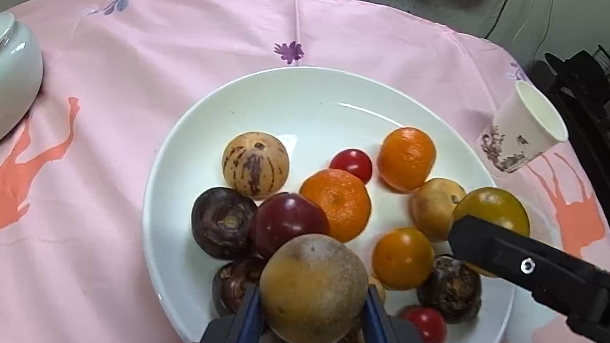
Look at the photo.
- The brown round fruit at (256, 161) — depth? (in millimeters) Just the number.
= 182
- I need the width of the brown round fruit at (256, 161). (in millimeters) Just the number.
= 41
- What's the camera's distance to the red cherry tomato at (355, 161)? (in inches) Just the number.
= 8.4
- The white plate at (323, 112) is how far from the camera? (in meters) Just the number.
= 0.254
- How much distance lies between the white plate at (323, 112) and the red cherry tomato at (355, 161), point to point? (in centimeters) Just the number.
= 6.5
